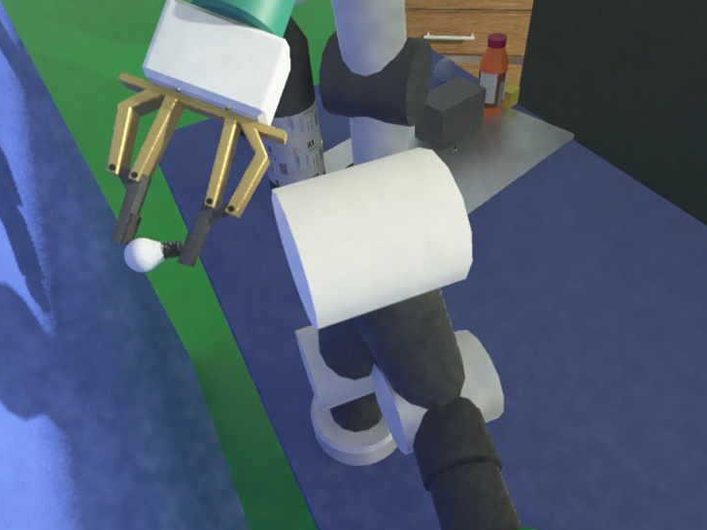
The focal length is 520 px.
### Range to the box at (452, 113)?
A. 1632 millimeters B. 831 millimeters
B

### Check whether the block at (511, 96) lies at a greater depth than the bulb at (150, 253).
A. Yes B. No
A

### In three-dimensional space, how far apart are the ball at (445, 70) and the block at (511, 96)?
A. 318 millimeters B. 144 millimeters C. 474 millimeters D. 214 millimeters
B

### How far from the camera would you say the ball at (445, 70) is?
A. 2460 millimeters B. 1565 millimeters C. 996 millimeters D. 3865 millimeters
C

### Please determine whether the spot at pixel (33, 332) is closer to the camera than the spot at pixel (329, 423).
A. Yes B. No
A

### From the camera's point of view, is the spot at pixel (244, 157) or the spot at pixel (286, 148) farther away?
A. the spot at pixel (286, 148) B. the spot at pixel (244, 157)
B

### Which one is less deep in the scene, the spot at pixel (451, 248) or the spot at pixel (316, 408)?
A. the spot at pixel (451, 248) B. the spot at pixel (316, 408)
A

